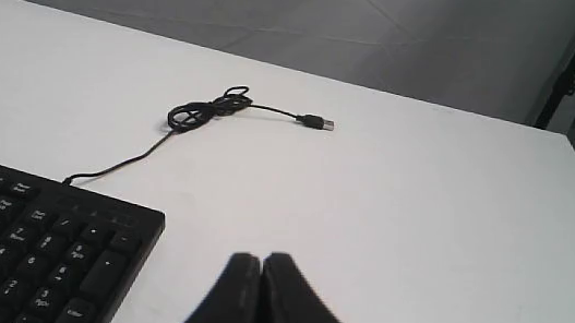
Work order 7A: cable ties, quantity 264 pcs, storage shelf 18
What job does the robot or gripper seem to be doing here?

Possibly handling a keyboard or its cable

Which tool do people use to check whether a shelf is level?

A spirit level

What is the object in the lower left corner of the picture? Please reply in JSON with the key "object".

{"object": "black keyboard"}

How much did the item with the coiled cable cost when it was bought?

Can't tell from the photo

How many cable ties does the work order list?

264 pcs

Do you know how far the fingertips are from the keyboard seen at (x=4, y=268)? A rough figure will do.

I'd put it at 22 centimeters.

